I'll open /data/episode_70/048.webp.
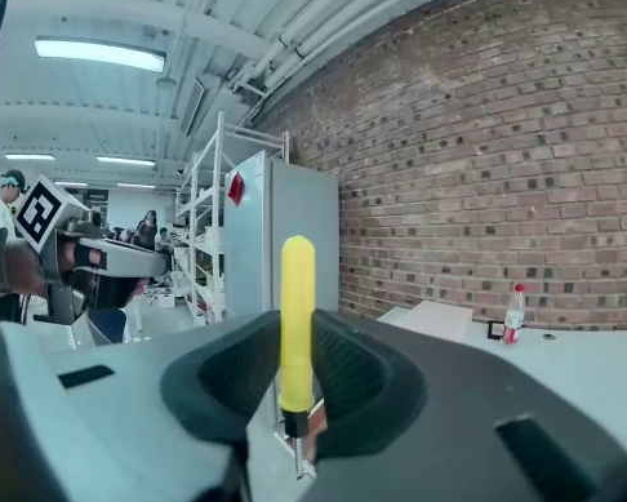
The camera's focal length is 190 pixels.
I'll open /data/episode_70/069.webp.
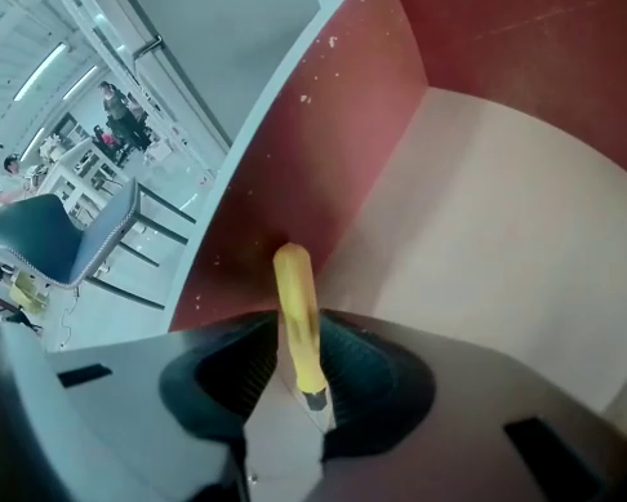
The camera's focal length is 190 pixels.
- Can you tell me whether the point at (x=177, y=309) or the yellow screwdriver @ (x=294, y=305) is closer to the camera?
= point at (x=177, y=309)
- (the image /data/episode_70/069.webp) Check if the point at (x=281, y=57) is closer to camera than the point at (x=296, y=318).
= No.
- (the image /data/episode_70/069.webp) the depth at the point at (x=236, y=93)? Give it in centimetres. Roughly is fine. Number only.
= 31
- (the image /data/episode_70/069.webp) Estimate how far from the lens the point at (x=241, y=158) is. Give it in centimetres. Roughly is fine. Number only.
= 6
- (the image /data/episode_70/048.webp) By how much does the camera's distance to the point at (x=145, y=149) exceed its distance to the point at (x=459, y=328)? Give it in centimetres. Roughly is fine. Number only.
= 225
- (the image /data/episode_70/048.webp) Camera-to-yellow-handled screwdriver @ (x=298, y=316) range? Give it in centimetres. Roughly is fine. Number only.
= 11
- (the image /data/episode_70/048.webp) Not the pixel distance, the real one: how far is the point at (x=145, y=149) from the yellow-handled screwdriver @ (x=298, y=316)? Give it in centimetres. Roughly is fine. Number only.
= 498
